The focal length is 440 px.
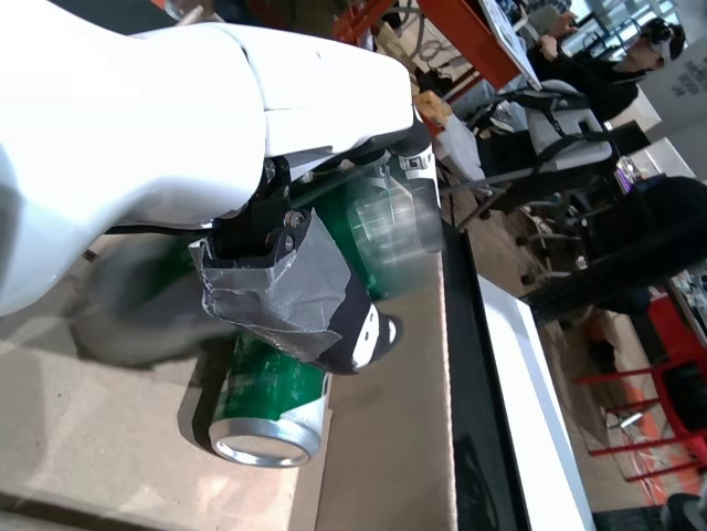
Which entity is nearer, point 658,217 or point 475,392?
point 475,392

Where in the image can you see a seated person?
[597, 77]

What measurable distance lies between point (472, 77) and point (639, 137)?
98.00 inches

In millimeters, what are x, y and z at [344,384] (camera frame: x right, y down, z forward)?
(-12, 72, 266)

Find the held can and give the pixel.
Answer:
[381,227]

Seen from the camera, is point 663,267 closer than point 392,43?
Yes

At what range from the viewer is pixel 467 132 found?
1.76 m

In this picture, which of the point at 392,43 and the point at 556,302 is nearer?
the point at 556,302

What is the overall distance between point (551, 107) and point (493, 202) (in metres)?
0.43

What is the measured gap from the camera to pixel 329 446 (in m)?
0.24

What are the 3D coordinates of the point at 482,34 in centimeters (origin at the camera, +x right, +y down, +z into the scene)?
(30.1, -58.9, 110.4)

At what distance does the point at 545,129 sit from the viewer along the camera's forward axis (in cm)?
163.5

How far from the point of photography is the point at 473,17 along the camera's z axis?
1067 mm

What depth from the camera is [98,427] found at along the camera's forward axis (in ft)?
0.56

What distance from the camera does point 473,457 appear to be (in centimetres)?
35.9

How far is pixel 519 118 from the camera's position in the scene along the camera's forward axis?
1.88 m

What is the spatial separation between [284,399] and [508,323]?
412 mm

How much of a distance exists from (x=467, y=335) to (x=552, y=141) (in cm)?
139.3

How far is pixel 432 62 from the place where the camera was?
4.831ft
